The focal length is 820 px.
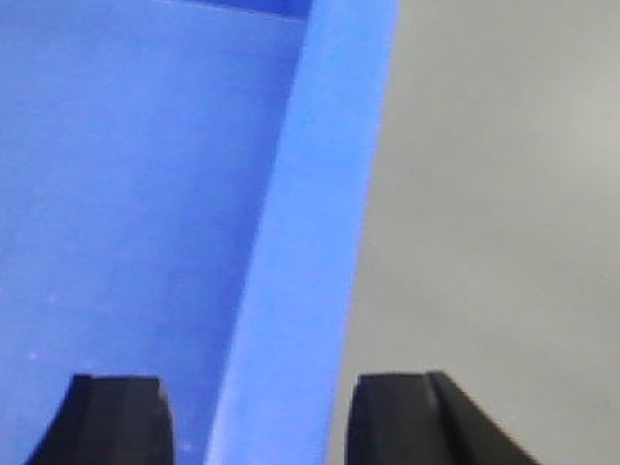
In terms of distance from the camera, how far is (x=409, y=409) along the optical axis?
0.104m

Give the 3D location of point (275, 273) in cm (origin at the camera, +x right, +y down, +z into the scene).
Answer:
(-0.5, 0.6, 12.0)

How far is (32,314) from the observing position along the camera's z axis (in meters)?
0.282

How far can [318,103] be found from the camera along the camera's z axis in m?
0.143

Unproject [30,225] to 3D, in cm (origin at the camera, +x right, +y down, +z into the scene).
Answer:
(-10.2, -0.3, 29.5)

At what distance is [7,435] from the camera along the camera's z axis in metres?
0.247

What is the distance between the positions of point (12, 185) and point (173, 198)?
61mm

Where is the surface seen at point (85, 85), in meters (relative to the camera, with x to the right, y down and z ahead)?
(-0.093, -0.061, 0.333)

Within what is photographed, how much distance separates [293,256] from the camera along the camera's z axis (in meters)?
0.121

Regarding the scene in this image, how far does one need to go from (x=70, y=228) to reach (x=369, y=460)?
0.222 metres

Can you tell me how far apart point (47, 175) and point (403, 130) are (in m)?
0.175

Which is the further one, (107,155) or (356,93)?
(107,155)

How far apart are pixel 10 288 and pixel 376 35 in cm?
18.3

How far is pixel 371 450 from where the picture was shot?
0.327 feet

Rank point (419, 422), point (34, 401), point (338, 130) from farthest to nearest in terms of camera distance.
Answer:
1. point (34, 401)
2. point (338, 130)
3. point (419, 422)

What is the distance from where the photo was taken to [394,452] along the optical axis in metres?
0.097

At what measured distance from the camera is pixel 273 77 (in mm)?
326

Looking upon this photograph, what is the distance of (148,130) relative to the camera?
1.098 feet

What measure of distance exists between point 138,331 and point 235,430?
17.4 centimetres

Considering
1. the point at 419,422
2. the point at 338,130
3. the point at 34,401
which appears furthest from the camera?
the point at 34,401

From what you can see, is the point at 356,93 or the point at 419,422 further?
the point at 356,93

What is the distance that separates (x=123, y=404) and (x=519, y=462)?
0.154ft

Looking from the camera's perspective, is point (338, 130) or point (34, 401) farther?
point (34, 401)
